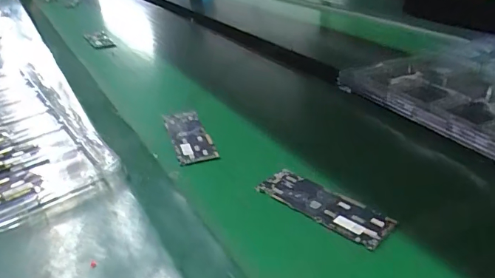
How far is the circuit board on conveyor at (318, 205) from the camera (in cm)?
38.1
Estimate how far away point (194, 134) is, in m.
0.513
